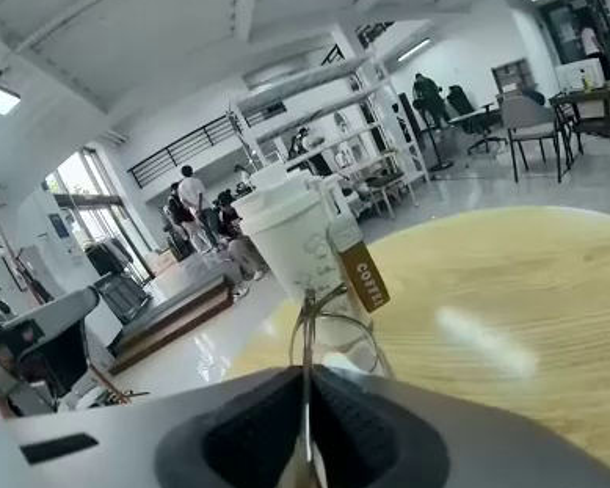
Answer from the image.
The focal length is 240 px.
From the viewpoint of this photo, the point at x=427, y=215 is 210.2 cm away.
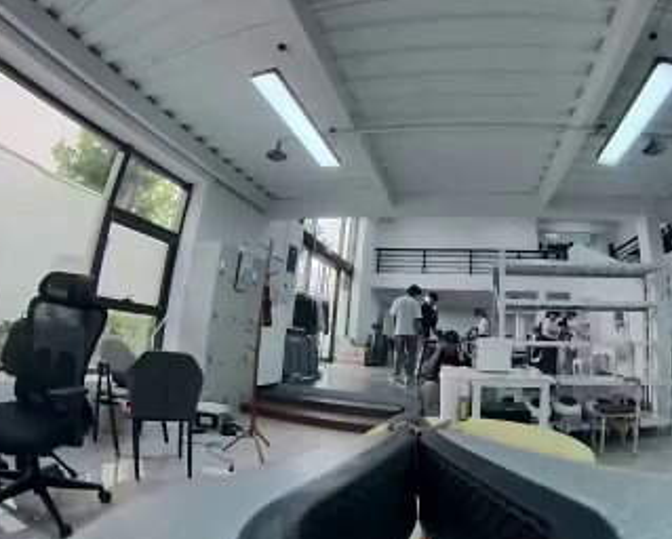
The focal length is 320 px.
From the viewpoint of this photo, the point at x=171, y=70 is 229.1 cm away.
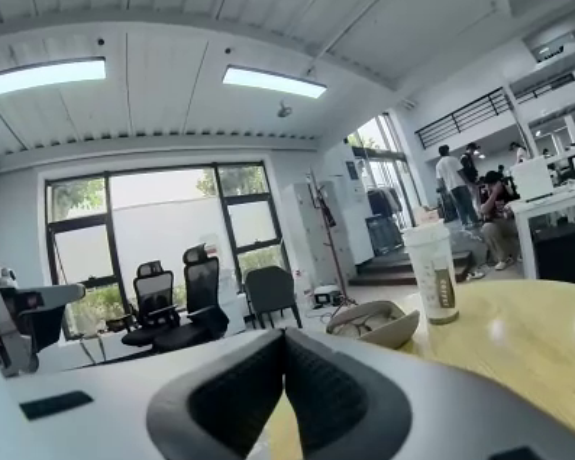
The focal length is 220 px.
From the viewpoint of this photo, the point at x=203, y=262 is 185.0 cm away.
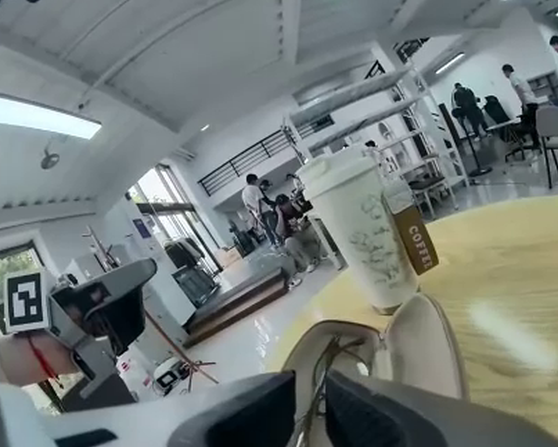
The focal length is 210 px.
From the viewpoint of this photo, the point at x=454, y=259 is 23.1 cm away.
